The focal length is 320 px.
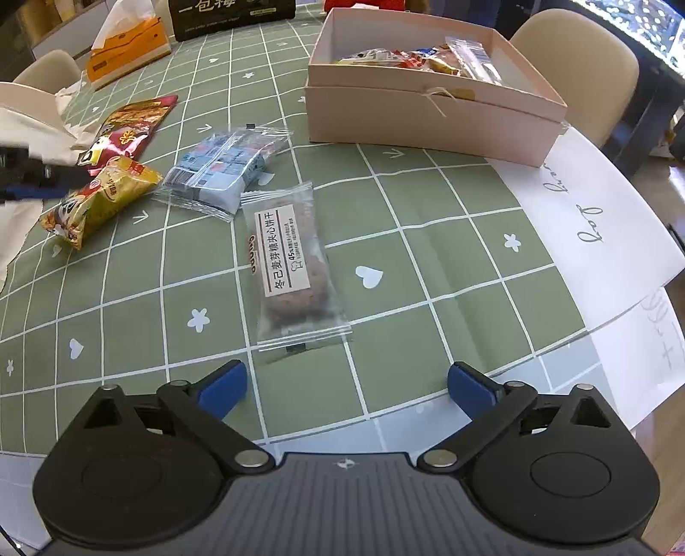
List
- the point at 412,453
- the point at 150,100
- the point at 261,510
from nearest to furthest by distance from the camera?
the point at 261,510
the point at 412,453
the point at 150,100

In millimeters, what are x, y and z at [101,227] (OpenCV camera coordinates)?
(-195, -50, 196)

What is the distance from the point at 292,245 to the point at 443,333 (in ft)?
0.32

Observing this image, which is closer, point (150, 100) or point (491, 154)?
point (491, 154)

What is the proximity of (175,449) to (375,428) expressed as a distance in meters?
0.10

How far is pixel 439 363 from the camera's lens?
0.15 metres

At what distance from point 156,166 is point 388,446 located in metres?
0.27

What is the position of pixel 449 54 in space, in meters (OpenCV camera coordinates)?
(0.103, -0.234, 0.241)

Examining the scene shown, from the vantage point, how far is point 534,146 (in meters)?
0.21

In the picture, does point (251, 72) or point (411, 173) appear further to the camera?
point (251, 72)

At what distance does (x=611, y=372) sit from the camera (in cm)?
14.6

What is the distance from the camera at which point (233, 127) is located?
24.5 cm

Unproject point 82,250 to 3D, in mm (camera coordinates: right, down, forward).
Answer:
(-207, -31, 187)

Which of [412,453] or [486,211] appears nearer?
[412,453]

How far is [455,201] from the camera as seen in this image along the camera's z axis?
201 millimetres

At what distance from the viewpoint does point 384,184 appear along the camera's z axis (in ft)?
0.68

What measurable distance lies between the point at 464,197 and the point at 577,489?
197mm

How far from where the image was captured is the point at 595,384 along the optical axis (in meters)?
0.14

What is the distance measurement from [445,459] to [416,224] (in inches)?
6.19

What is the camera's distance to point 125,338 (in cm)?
15.8

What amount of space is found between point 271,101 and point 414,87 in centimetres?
15.0

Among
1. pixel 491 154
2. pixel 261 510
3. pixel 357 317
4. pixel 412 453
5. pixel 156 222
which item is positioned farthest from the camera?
pixel 491 154

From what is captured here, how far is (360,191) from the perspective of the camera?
8.04 inches
